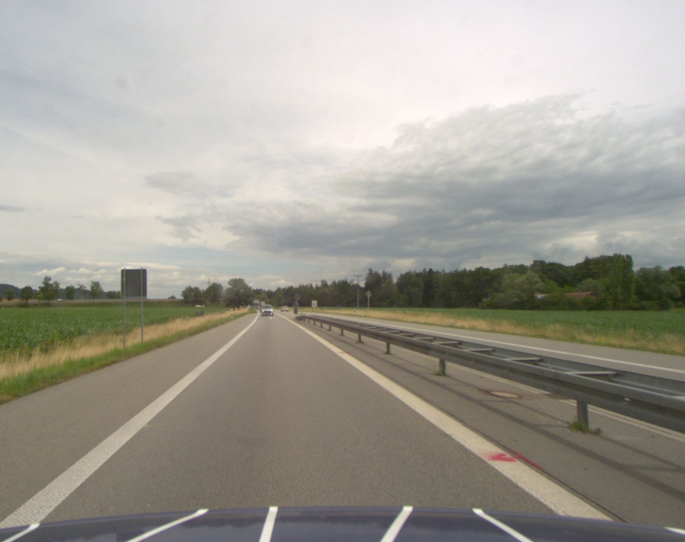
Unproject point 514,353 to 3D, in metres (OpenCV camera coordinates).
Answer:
(5.87, 2.95, 15.04)

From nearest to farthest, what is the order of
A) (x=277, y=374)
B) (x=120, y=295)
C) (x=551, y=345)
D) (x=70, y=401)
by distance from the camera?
(x=70, y=401) → (x=277, y=374) → (x=120, y=295) → (x=551, y=345)

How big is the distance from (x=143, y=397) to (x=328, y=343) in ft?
34.4

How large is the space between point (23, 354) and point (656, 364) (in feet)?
86.4

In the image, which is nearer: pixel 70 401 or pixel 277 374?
pixel 70 401

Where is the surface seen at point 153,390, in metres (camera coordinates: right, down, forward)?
(-3.87, 2.43, 7.42)

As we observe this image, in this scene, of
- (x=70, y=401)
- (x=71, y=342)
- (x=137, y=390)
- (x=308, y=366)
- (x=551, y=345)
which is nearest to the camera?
(x=70, y=401)

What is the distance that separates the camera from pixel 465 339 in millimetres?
20111

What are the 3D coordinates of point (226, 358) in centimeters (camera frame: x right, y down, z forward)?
(-385, 285, 1244)

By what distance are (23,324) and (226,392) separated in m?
39.7

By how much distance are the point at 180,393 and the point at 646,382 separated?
1032 centimetres

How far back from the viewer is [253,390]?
7520 mm

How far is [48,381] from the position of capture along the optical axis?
7.57 meters

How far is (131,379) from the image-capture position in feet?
28.3

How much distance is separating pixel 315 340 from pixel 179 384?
1053 centimetres

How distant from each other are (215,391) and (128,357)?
20.7ft

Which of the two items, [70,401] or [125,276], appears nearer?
[70,401]

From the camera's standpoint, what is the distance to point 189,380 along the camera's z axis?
27.9 ft

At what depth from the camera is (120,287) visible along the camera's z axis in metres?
16.1

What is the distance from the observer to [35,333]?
2640cm

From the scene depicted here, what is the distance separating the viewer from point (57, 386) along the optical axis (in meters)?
7.55

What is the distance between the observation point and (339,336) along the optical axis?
20.8m

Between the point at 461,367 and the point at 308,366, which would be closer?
the point at 461,367
